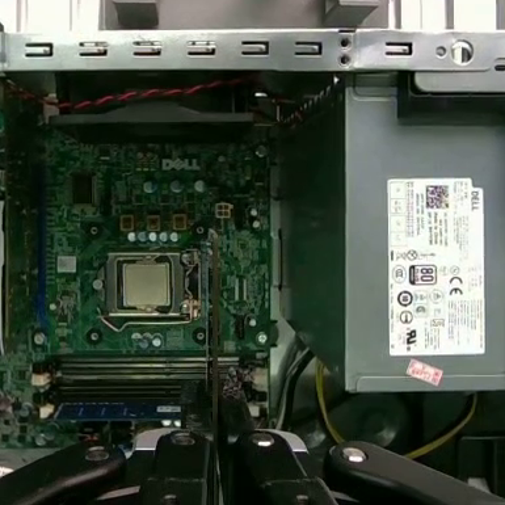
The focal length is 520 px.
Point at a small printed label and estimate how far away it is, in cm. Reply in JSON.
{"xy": [436, 215], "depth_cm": 22.6}
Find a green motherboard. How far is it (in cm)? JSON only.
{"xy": [74, 251], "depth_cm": 36.6}
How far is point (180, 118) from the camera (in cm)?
22.5
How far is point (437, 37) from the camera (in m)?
0.21
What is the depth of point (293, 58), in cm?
21.2
